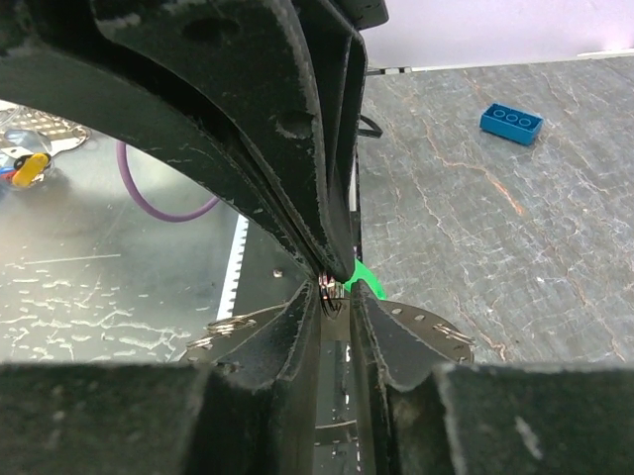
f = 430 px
From where the picture was taken, the surface at (437, 279) is about 0.391 m away.
Of the surface at (44, 256) and the surface at (308, 381), the one nearer the lens is the surface at (308, 381).
With the surface at (523, 430) set to zero depth, the surface at (3, 106) sits at 0.619 m.
The direct distance between the surface at (44, 256) and the surface at (3, 106) works out to 0.329 m.
In this photo, of the surface at (402, 332) and the surface at (453, 259), the more distant one is the surface at (453, 259).
A straight line from the surface at (437, 279) to the surface at (308, 381) would be 0.318 m long.
The surface at (453, 259) and the surface at (402, 332) sit about 0.327 m from each other.
